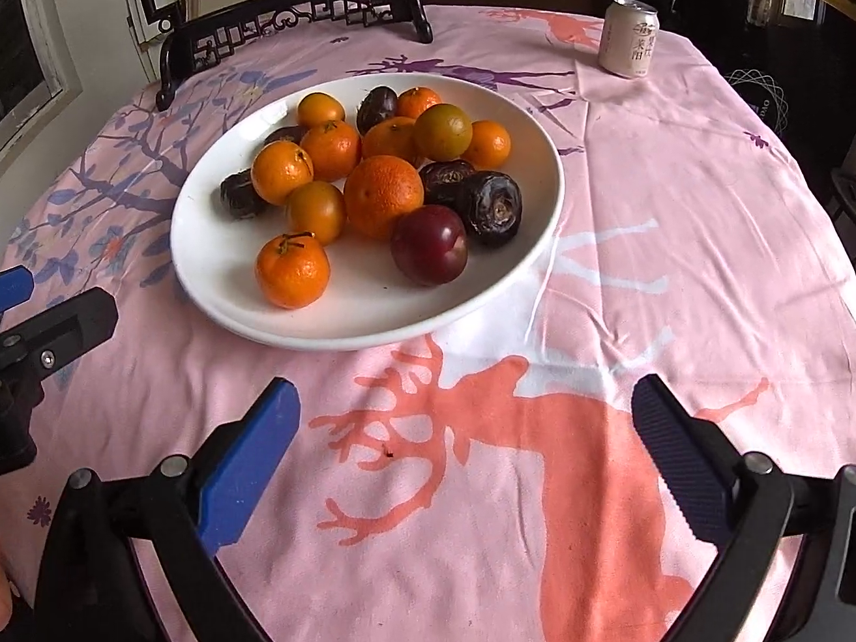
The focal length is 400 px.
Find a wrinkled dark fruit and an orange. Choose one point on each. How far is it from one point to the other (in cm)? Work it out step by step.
Wrinkled dark fruit: at (240, 200), depth ≈ 23.1 cm
Orange: at (384, 188), depth ≈ 20.5 cm
Gap in the image plane ≈ 10.6 cm
Depth gap = 23.1 - 20.5 = 2.6 cm
Total distance = √(gap in the image plane² + depth gap²) = √(10.6² + 2.6²) = 10.9 cm
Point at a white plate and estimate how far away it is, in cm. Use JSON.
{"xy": [367, 306], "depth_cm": 20.5}
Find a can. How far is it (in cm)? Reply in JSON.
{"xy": [631, 24], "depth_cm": 36.0}
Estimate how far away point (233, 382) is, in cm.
18.0
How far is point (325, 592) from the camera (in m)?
0.120
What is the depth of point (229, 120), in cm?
34.6
